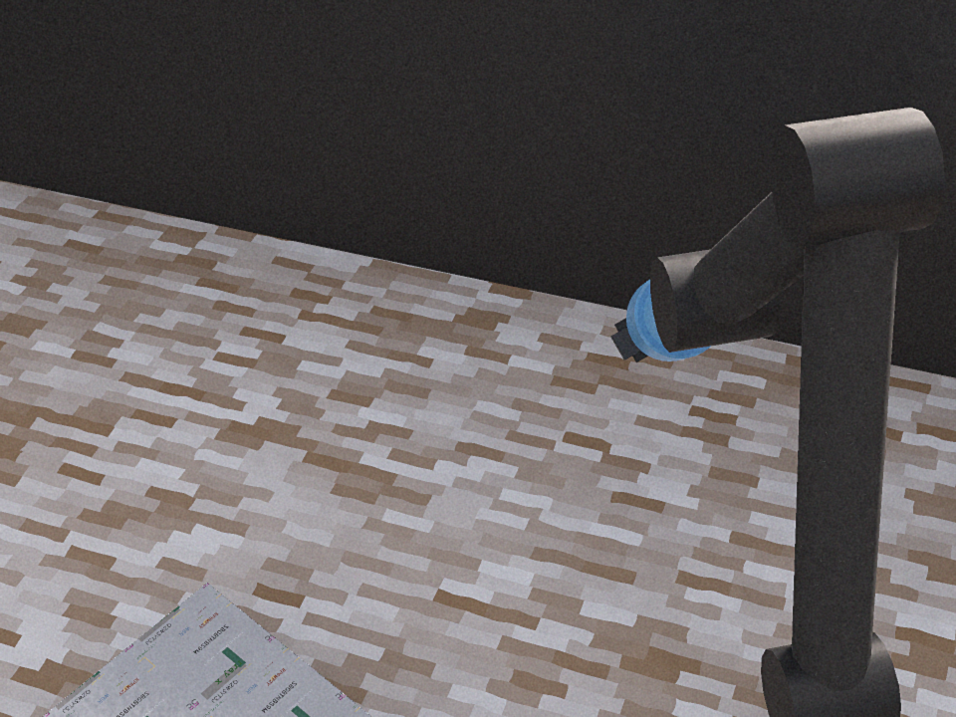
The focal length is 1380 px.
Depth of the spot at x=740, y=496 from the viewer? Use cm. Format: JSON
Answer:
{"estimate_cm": 110.8}
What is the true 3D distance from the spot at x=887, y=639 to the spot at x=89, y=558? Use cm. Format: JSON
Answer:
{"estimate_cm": 61.2}
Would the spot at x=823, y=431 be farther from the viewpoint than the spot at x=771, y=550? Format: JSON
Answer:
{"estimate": false}
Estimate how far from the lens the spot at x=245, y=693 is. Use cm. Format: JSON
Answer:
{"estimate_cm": 92.8}
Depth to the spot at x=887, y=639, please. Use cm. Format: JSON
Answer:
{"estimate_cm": 100.7}
